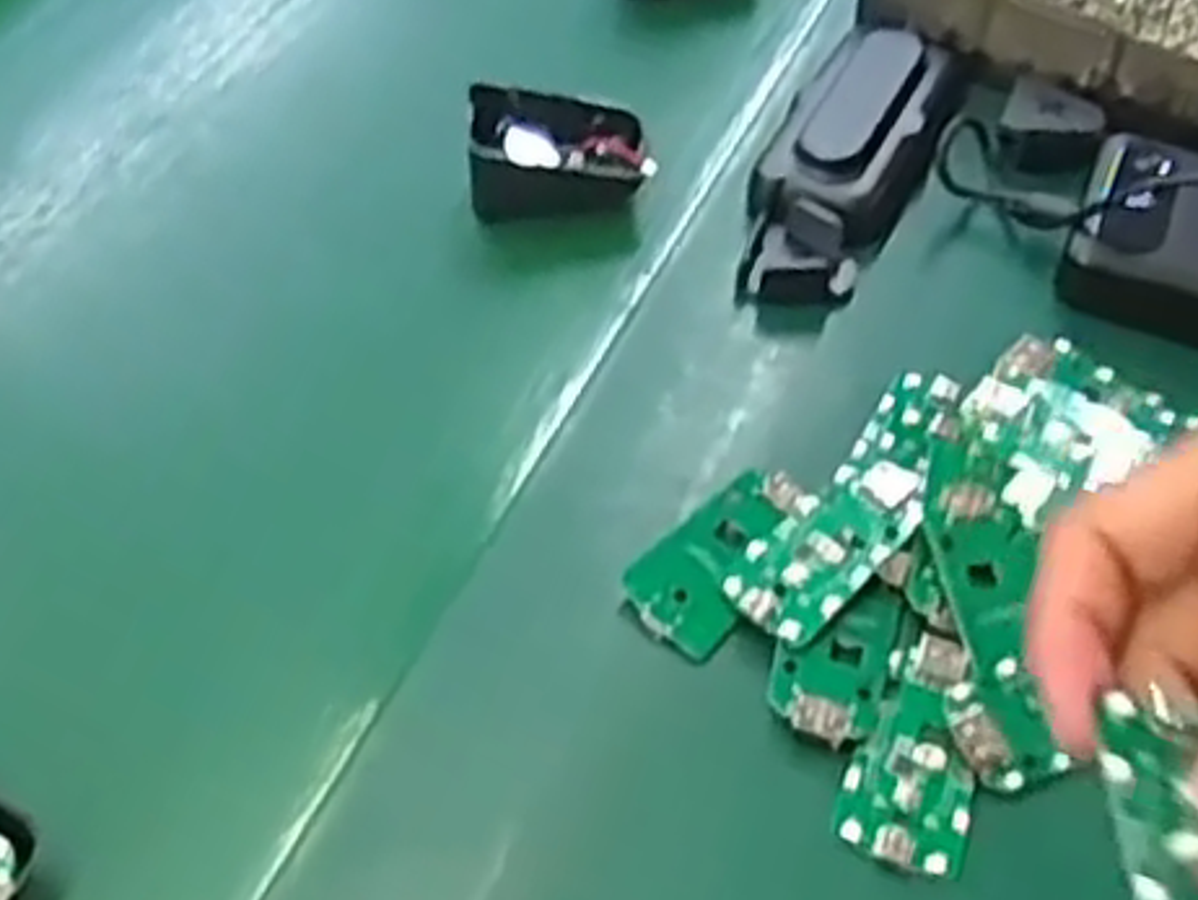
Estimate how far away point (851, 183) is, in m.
0.531
